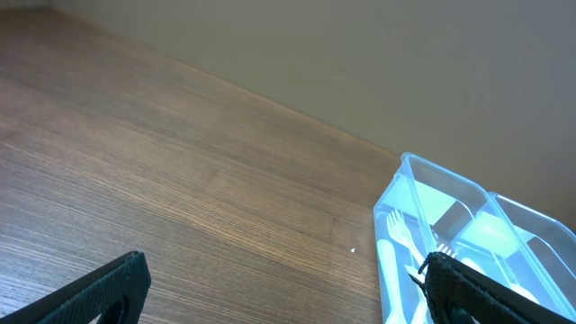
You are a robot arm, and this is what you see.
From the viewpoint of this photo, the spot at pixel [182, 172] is thirty-five centimetres away.
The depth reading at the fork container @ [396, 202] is thirty-eight centimetres.
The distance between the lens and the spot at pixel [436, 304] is nine centimetres.
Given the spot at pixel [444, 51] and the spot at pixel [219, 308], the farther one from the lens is the spot at pixel [444, 51].
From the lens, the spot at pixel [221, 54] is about fifty-nine centimetres away.
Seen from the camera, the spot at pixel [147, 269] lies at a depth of ten centimetres.
